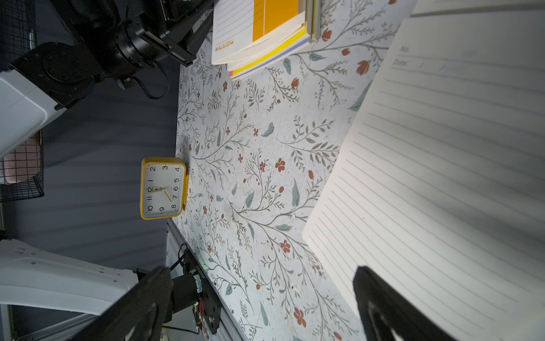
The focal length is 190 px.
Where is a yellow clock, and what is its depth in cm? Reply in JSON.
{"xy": [162, 188], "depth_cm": 48.6}
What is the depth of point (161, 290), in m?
0.09
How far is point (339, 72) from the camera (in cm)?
18.8
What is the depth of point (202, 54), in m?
0.43
